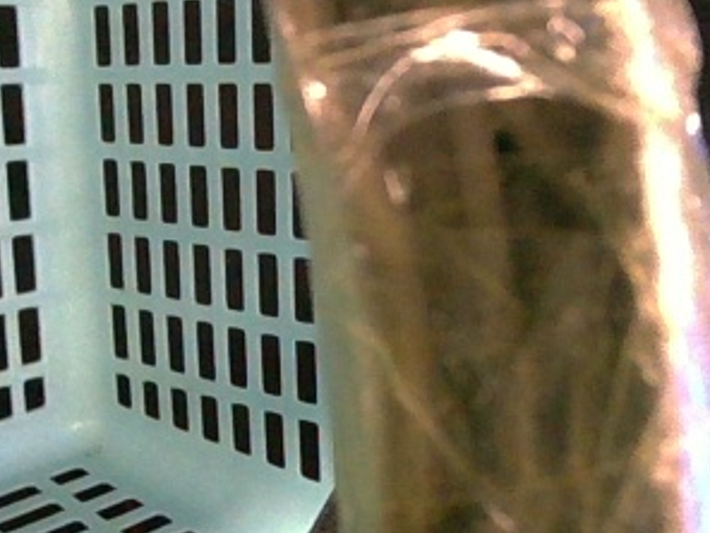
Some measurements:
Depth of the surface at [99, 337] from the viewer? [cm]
Looks like 35.3 centimeters.
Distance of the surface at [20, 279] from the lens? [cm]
It's 33.6 centimeters away.
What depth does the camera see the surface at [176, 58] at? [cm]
That's 30.0 centimeters.
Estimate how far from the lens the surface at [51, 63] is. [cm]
32.5 centimeters.
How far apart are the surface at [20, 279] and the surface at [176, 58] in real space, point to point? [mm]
Roughly 100 millimeters in a straight line.
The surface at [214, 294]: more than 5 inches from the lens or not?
Yes
